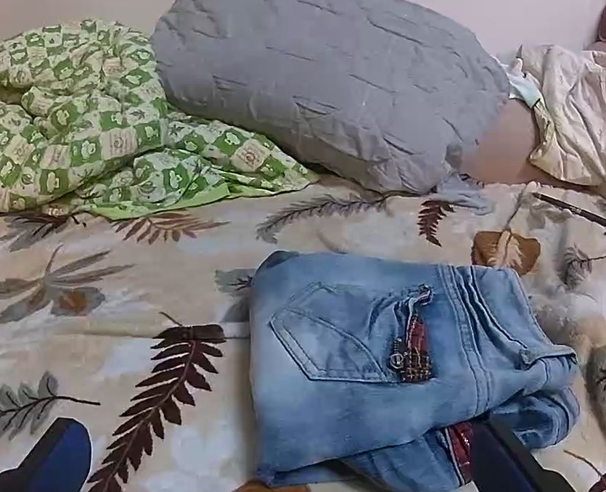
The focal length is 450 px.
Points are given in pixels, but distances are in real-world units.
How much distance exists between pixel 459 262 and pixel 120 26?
0.716 meters

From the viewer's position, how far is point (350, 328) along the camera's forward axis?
1.016ft

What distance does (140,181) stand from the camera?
1.873ft

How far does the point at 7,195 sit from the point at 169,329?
1.158ft

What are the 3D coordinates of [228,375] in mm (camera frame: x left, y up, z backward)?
(58, -102, -338)

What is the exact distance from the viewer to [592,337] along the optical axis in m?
0.340

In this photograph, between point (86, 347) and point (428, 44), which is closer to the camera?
point (86, 347)

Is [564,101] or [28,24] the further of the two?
[28,24]

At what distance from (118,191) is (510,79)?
74.2 cm

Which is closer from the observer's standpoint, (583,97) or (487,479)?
(487,479)

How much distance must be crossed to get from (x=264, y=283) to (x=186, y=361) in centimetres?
9.1

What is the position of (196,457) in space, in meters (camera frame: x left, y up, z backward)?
(0.071, -0.141, -0.268)

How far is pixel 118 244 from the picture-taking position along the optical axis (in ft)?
1.629

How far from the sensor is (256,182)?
25.56 inches

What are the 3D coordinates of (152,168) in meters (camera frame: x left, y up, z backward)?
(0.203, 0.109, -0.579)

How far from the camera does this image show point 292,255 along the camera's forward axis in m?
0.378

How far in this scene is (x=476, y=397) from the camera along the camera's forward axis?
248 mm

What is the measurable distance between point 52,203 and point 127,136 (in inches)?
5.70

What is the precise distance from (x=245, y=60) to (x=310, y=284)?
0.445 m

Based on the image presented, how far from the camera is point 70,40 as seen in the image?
66.8cm

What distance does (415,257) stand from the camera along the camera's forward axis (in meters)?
0.524

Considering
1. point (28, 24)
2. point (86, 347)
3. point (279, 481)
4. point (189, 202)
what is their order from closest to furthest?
point (279, 481) → point (86, 347) → point (189, 202) → point (28, 24)

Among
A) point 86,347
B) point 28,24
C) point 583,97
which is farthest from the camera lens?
point 28,24
